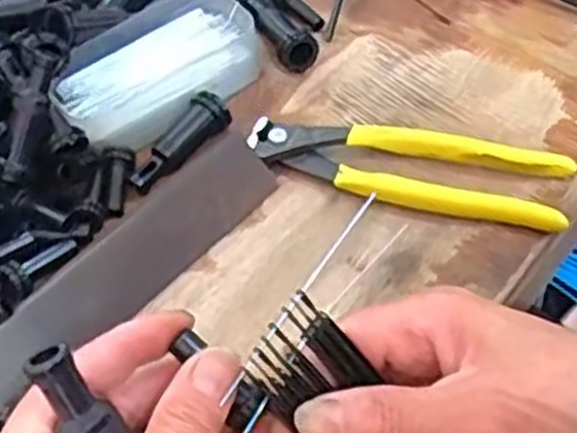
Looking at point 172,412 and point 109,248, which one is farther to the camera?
point 109,248

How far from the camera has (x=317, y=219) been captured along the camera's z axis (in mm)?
429

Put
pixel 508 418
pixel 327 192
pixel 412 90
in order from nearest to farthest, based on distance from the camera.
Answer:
pixel 508 418 → pixel 327 192 → pixel 412 90

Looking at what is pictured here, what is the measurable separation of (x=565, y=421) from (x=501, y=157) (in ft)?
0.636

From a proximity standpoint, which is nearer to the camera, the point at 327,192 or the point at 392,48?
the point at 327,192

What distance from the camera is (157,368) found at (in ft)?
0.917

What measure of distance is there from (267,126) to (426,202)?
0.100 m

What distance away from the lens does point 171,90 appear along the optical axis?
47.3cm

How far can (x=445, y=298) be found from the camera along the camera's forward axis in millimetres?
286

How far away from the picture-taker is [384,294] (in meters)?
0.396

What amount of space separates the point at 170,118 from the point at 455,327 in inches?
9.72

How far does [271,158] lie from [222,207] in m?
0.041

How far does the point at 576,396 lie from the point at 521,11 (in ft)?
1.031

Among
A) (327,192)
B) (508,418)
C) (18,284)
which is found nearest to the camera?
(508,418)

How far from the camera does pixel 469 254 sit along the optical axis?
400 millimetres

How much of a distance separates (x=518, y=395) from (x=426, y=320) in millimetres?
42

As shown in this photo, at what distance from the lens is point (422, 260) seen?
0.402 metres

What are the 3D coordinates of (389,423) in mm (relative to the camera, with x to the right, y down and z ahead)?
(32, 66, 265)

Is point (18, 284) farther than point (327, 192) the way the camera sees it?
No

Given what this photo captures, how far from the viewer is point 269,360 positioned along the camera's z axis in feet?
0.902

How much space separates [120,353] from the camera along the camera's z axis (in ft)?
0.870

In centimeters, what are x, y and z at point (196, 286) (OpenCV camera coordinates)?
(-4.5, 3.4, 41.2)

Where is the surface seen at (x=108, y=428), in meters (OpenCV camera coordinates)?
(-0.052, 0.062, 0.247)
